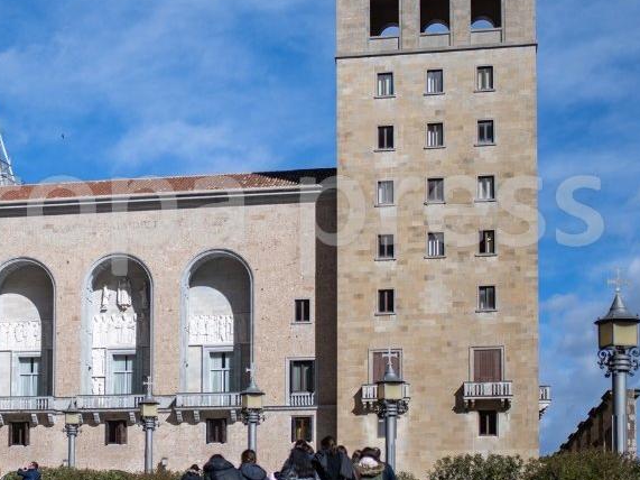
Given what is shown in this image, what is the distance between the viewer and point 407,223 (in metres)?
56.0

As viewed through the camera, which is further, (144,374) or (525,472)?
(144,374)

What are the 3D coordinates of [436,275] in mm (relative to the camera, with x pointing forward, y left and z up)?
(55679, -4271, -1299)

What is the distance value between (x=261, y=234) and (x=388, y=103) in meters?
7.03

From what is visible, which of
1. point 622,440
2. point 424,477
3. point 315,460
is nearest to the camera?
point 315,460

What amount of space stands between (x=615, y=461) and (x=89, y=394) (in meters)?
43.2

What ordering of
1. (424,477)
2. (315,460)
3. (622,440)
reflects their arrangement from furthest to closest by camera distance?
(424,477), (622,440), (315,460)

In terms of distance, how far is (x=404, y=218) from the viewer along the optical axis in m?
56.0

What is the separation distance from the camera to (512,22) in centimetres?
5717

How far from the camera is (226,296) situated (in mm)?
59661

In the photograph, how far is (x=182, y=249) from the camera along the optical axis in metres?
59.1

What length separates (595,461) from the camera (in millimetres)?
18027

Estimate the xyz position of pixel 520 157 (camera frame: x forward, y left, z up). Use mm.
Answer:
(55909, -7355, 3029)

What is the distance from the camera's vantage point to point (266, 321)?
57580 mm

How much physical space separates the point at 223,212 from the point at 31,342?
9917mm

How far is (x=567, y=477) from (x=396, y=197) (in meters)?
38.6

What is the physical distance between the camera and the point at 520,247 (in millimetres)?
55297

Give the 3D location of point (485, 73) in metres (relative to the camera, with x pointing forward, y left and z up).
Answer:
(56.90, -6.20, 6.24)

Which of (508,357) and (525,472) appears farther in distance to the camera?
(508,357)

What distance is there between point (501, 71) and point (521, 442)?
45.1ft

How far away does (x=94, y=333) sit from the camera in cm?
6078

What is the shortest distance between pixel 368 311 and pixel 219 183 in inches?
373

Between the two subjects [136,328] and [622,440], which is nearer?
[622,440]
